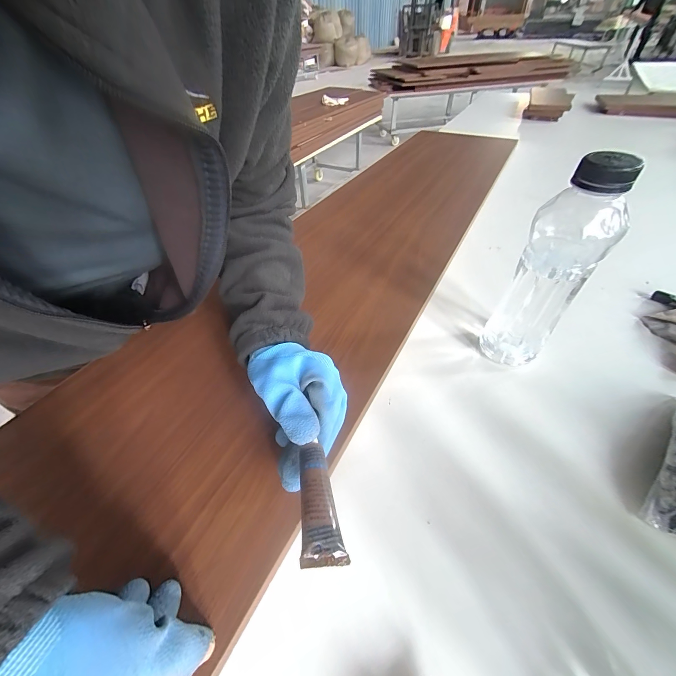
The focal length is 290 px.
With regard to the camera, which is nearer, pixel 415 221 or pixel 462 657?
pixel 462 657

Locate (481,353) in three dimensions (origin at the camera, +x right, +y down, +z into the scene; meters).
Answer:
(0.186, 0.020, 0.383)

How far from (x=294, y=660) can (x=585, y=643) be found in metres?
0.204

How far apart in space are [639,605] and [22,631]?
1.256ft

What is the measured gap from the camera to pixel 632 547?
242 mm

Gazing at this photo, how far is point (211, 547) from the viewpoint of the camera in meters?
0.236

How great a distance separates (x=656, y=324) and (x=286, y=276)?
0.502m

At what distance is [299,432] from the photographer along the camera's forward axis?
222 mm

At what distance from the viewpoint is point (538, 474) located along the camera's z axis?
0.937 ft

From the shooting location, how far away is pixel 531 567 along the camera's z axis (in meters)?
0.237

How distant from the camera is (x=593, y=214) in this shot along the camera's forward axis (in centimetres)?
24.2

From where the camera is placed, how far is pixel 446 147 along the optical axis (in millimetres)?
950

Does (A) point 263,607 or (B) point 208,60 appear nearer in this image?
(B) point 208,60

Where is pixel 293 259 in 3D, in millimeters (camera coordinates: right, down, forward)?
(-53, -95, 354)

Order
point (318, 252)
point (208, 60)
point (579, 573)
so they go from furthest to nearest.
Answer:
point (318, 252) > point (579, 573) > point (208, 60)

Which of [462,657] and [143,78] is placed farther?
[462,657]

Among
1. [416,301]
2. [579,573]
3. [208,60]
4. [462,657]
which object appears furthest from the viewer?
[416,301]

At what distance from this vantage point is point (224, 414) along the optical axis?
316mm

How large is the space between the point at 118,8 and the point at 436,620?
39.0 cm

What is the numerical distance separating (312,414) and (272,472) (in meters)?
0.080

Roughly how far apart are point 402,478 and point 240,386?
197 mm

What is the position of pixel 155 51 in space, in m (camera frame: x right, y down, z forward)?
(-0.085, -0.133, 0.136)

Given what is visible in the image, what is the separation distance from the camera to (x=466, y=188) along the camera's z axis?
2.407 ft
